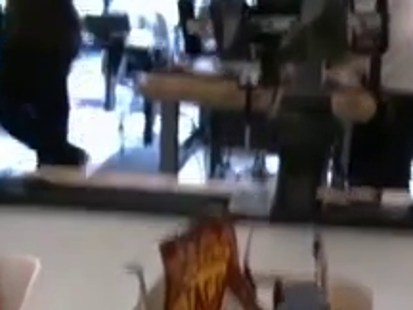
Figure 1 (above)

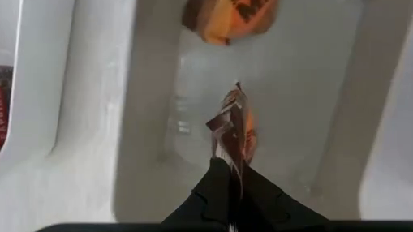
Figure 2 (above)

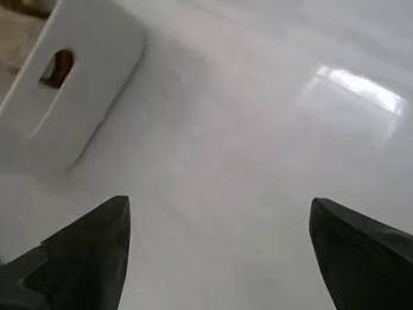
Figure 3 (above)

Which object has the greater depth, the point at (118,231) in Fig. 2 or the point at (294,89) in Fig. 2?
the point at (294,89) in Fig. 2
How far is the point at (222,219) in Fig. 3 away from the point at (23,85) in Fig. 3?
5.1 in
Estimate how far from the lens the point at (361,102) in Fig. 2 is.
6.7 in
